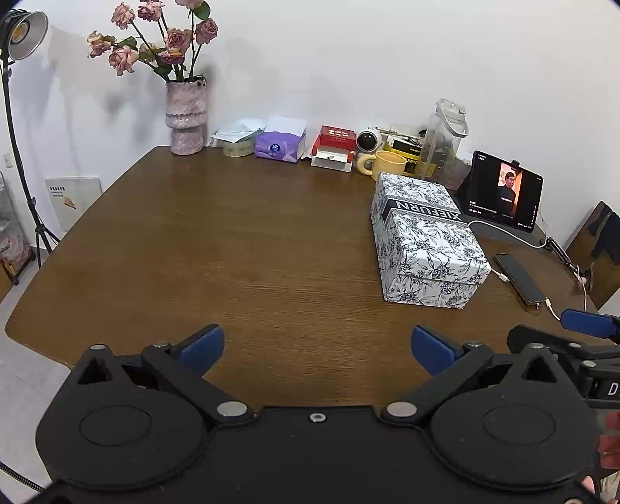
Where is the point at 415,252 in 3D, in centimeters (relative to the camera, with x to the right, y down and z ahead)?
(13.4, -0.6, 38.4)

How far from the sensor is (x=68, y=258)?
40.3cm

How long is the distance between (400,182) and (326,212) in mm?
167

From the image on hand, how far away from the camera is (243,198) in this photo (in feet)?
2.027

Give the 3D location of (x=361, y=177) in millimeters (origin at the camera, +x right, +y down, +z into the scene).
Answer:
(119, -219, 779)

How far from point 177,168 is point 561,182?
4.619 ft

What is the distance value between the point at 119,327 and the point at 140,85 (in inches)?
32.29

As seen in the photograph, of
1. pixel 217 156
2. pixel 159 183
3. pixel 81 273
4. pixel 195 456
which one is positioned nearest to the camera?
pixel 195 456

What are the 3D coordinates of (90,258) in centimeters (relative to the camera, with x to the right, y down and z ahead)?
(-42.0, 0.3, 41.4)

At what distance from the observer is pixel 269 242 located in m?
0.517

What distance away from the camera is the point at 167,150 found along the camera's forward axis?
31.03 inches

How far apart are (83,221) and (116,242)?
0.490ft

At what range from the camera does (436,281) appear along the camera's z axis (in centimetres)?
40.9

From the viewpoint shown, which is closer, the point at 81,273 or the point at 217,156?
the point at 81,273

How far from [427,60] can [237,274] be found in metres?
0.777

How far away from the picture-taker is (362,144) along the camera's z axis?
791 mm

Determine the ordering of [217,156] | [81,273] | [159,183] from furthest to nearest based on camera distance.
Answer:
[217,156]
[159,183]
[81,273]

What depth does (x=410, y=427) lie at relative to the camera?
0.176ft

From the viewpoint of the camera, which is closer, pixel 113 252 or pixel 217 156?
pixel 113 252

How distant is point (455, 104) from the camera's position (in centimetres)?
61.1

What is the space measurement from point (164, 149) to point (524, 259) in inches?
43.15

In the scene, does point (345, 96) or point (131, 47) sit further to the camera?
point (345, 96)

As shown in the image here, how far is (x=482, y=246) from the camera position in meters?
0.615
